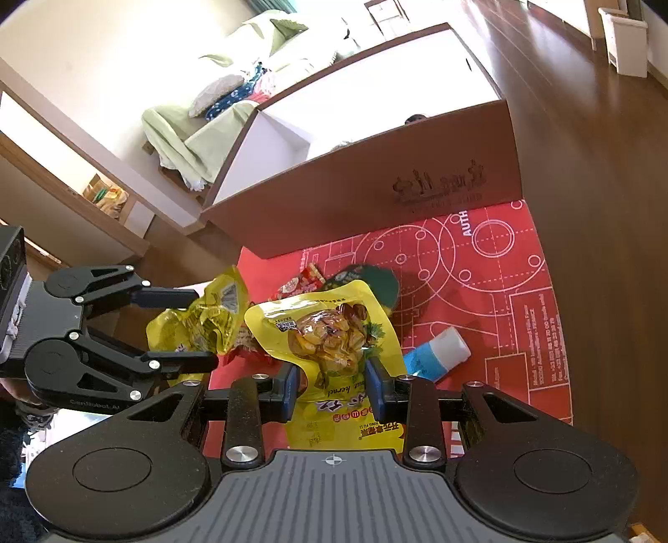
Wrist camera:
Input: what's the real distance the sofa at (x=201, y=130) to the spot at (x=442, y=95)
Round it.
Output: Straight line: 60 in.
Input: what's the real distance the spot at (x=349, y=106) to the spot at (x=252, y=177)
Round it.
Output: Straight line: 8 in.
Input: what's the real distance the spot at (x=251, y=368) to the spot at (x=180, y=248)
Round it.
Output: Straight line: 87 in.
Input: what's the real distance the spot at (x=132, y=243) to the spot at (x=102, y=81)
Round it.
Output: Straight line: 65 in.
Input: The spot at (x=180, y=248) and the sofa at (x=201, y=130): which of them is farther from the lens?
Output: The spot at (x=180, y=248) is deeper.
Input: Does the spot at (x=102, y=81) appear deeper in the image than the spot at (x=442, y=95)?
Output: Yes
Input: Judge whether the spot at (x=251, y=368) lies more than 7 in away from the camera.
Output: Yes
